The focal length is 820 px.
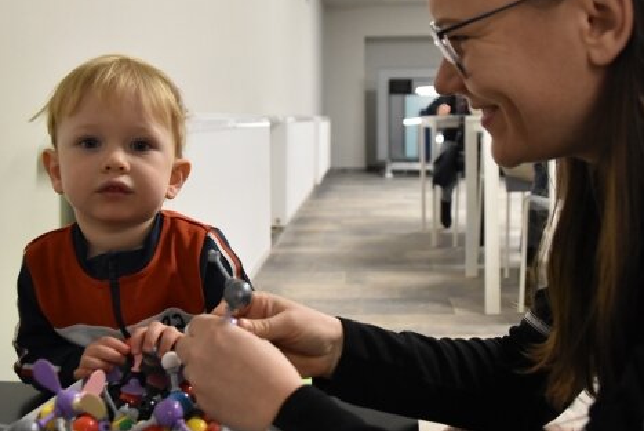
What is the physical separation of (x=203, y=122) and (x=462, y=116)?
102 inches

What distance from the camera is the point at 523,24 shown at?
0.72 metres

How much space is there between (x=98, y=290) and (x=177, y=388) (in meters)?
0.35

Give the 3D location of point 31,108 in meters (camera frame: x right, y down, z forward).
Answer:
(-0.49, -0.18, 1.38)

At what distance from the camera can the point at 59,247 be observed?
117 cm

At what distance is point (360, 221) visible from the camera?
20.9 feet

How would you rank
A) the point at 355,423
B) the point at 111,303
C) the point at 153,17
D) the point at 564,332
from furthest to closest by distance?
the point at 153,17 > the point at 111,303 > the point at 564,332 > the point at 355,423

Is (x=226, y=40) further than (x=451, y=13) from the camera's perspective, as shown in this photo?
Yes

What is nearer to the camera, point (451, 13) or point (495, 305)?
point (451, 13)

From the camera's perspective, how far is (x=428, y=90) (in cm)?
981

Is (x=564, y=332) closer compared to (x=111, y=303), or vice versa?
(x=564, y=332)

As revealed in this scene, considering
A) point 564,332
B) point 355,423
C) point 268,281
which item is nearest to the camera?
point 355,423

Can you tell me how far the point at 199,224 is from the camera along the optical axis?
1.26m

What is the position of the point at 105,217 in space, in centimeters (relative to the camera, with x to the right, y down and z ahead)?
(-31, 0, 116)

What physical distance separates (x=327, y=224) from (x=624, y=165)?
551 centimetres

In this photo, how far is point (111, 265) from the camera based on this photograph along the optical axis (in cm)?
115

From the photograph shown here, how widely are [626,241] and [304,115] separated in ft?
24.2

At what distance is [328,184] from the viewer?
992 centimetres

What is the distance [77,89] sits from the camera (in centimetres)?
116

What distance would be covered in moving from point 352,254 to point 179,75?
2.58 metres

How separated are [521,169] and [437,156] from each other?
121 centimetres

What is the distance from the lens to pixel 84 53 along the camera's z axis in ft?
5.30

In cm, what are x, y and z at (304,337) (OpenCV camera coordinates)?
(-2, 14, 92)
